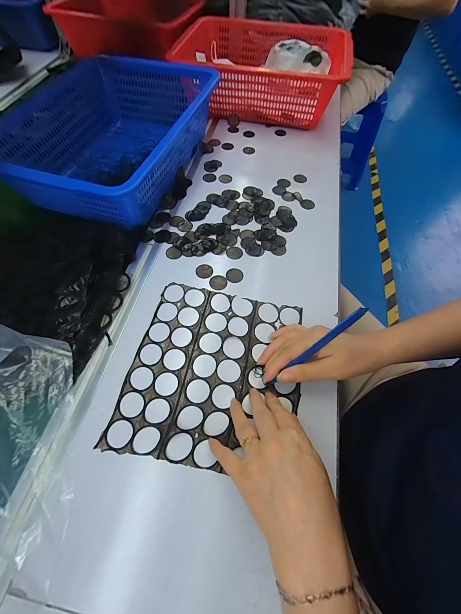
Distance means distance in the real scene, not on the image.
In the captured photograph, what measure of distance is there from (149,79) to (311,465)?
2.397 ft

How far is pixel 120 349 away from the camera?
1.169ft

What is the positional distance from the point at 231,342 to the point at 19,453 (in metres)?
0.241

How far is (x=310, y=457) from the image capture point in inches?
9.08

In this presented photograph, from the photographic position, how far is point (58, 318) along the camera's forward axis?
0.365 metres

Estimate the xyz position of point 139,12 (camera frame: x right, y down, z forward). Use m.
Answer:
(-0.288, -0.932, 0.826)

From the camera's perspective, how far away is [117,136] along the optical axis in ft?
1.940

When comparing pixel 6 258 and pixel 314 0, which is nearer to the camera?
pixel 6 258

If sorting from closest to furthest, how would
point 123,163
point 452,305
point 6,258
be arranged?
point 452,305 < point 6,258 < point 123,163

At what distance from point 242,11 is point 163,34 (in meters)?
0.213

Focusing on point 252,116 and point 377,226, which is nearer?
point 252,116

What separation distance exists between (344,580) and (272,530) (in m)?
0.055

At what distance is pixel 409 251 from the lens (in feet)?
4.573

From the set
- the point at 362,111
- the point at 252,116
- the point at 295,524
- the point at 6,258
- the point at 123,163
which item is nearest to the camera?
the point at 295,524

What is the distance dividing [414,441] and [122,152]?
0.699m

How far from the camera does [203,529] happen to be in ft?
0.871

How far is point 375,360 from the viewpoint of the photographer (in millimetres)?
293

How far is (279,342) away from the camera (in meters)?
0.343

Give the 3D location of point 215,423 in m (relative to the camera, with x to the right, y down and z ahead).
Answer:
(-0.018, 0.139, 0.313)

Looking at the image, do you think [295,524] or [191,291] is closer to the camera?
[295,524]

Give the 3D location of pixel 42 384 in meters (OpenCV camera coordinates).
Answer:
(-0.185, 0.077, 0.257)

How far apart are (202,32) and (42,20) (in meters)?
0.464

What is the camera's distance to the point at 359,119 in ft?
5.975
